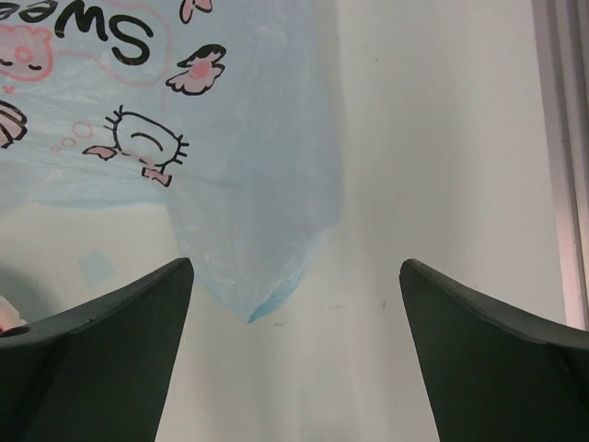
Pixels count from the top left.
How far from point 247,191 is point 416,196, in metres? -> 0.167
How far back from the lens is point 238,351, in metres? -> 0.365
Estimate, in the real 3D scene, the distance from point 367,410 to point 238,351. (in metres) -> 0.141
